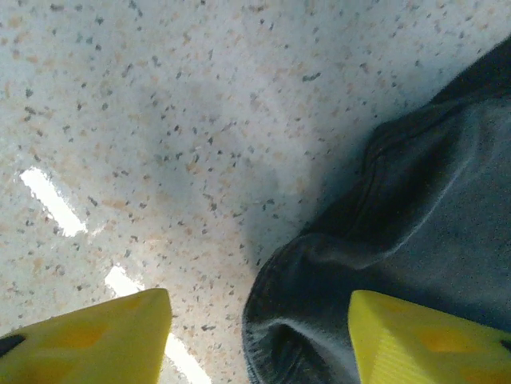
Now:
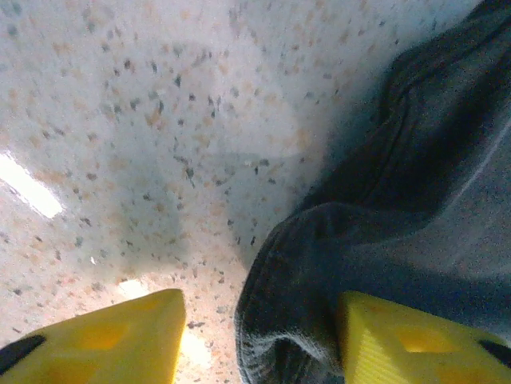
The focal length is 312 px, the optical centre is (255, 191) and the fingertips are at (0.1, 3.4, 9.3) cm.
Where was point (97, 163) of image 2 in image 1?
[148, 196]
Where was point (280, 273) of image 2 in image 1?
[274, 279]
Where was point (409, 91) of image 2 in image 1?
[377, 158]
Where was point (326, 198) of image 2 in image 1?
[313, 230]
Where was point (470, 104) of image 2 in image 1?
[419, 171]
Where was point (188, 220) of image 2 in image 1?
[209, 242]
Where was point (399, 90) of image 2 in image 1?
[371, 156]
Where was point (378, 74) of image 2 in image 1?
[361, 139]
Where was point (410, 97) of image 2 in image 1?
[378, 162]
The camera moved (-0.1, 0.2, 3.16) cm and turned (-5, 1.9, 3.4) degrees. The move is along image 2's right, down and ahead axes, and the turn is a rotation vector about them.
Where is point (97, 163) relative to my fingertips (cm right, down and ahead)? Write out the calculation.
Same point in image 1: (148, 196)
Lens distortion: small
Corrected for the turn = (148, 196) rotated by (5, -1.9, -3.4) degrees = (136, 175)
Disparity in x = 136 - 97 = 39 px
Pixels from centre = 136 - 255 = -119 px
Depth = (focal length * move right - pixels from centre * move ahead) / disparity = (312 * (-0.1) - (-119) * 3.16) / 39 = (-31.2 - (-376.04)) / 39 = 344.84 / 39 = 8.8 cm
Right of the camera = (x - centre x) * depth / focal length = (97 - 255) * 8.8 / 312 = -4.5 cm
Down from the camera = (y - centre y) * depth / focal length = (163 - 191) * 8.8 / 312 = -0.8 cm
From the fingertips = (right, down, depth) - fingertips = (-4.5, -0.8, 8.8) - (0.1, 3.4, 9.3) = (-4.6, -4.2, -0.5) cm
Is that point where the fingertips would close? no
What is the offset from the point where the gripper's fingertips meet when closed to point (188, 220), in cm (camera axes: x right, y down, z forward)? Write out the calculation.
Same point in image 1: (209, 242)
Lens distortion: small
Corrected for the turn = (209, 242) rotated by (5, -1.9, -3.4) degrees = (201, 217)
Disparity in x = 201 - 188 = 13 px
Pixels from centre = 201 - 255 = -54 px
Depth = (focal length * move right - pixels from centre * move ahead) / disparity = (312 * (-0.1) - (-54) * 3.16) / 13 = (-31.2 - (-170.64)) / 13 = 139.44 / 13 = 10.7 cm
Right of the camera = (x - centre x) * depth / focal length = (188 - 255) * 10.7 / 312 = -2.3 cm
Down from the camera = (y - centre y) * depth / focal length = (220 - 191) * 10.7 / 312 = 1.0 cm
From the fingertips = (right, down, depth) - fingertips = (-2.3, 1.0, 10.7) - (0.1, 3.4, 9.3) = (-2.4, -2.4, 1.4) cm
Is that point where the fingertips would close? no
